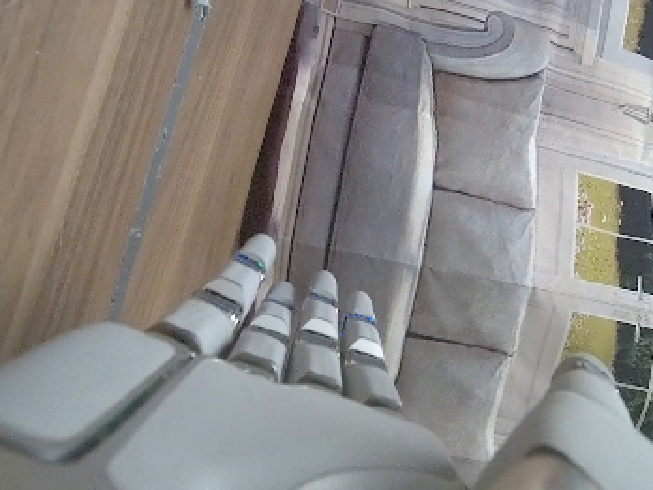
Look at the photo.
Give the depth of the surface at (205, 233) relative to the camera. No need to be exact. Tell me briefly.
0.44 metres from the camera.
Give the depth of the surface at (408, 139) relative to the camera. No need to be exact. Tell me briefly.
0.57 metres from the camera.
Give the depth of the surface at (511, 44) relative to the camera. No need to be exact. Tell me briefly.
0.60 metres from the camera.
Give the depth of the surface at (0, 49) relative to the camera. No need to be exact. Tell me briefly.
0.18 metres from the camera.
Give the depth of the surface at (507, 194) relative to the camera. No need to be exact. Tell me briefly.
0.56 metres from the camera.
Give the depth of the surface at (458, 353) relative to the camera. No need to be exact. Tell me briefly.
0.55 metres from the camera.
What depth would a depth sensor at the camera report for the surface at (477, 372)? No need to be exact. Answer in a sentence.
The camera is 0.54 metres from the surface at (477, 372).
